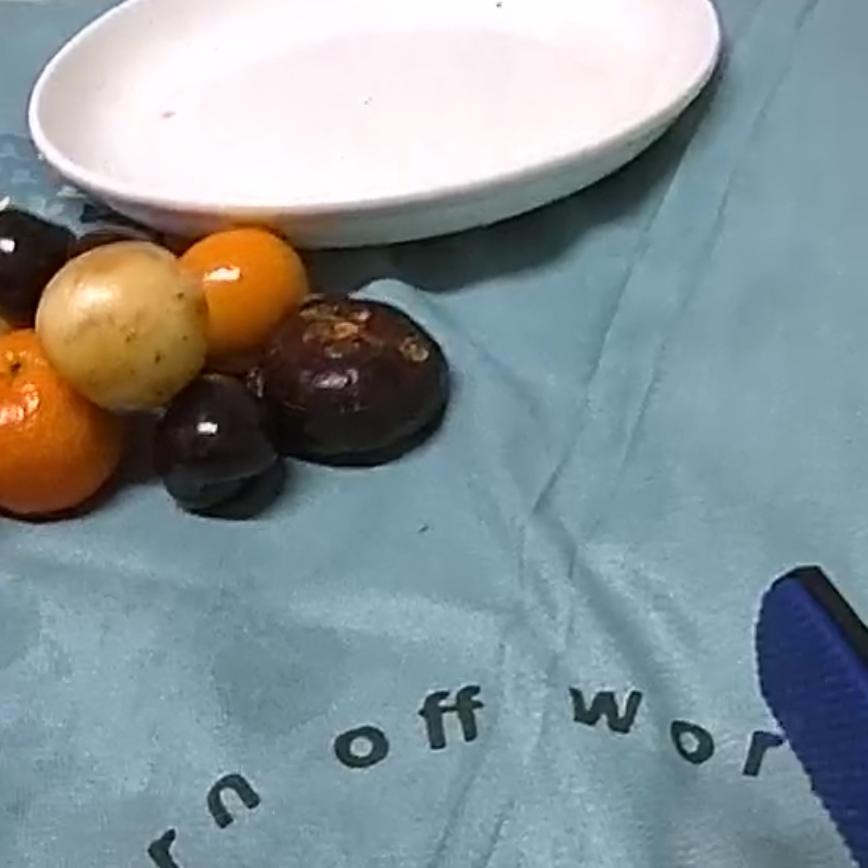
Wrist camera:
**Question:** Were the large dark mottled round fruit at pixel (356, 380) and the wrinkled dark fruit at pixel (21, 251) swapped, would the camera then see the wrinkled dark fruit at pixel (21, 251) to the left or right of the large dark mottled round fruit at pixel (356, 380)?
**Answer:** right

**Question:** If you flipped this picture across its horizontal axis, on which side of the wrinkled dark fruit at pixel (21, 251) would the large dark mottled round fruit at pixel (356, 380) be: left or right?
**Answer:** right

